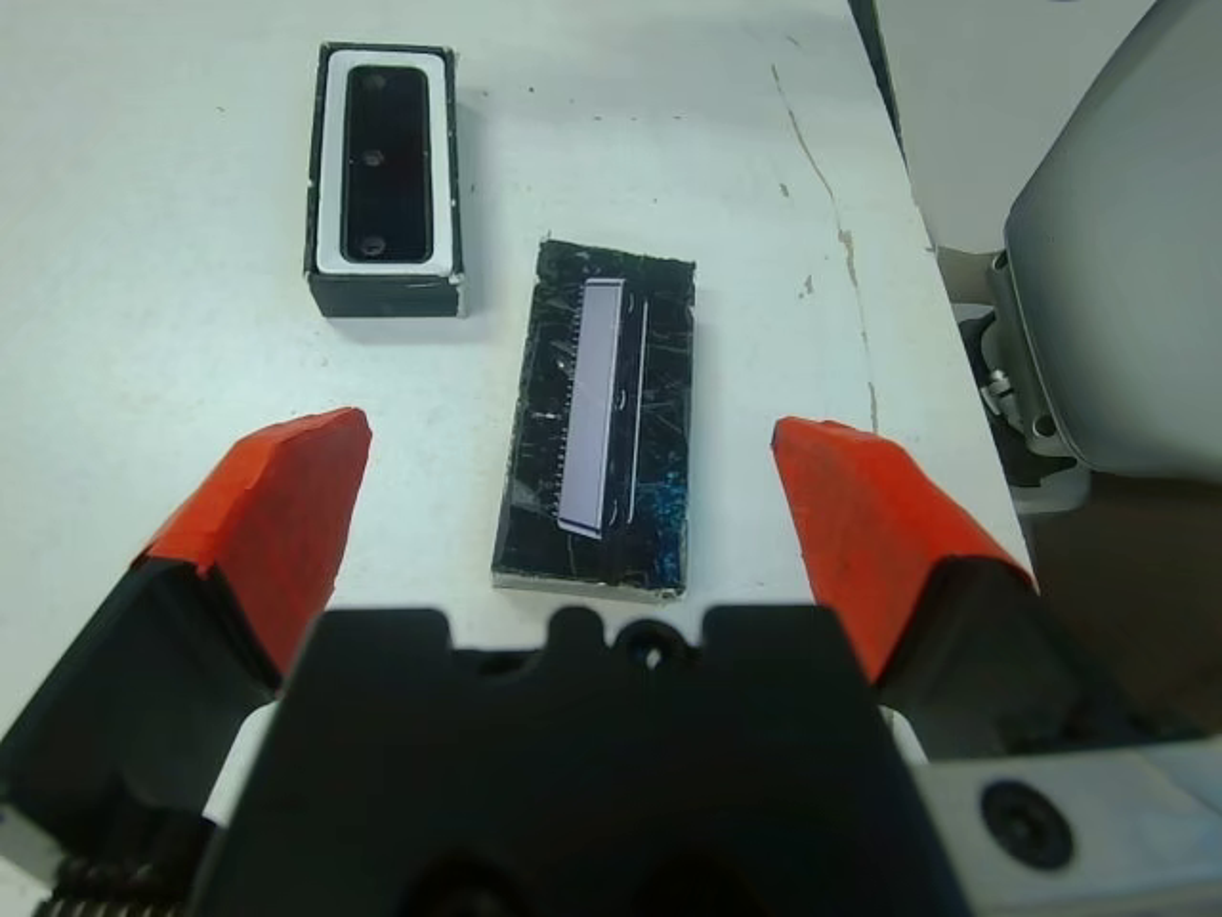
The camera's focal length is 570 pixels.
1. Width of the box at (327, 180) please. Use centimetres.
I'd put it at 4.8 centimeters.
2. Can you tell how far the box at (327, 180) is from the camera (centimetres)?
The box at (327, 180) sits about 18.7 centimeters away.
3. The box at (327, 180) and the lid at (594, 428): distance (centimetres)?
About 12.1 centimeters, straight-line.
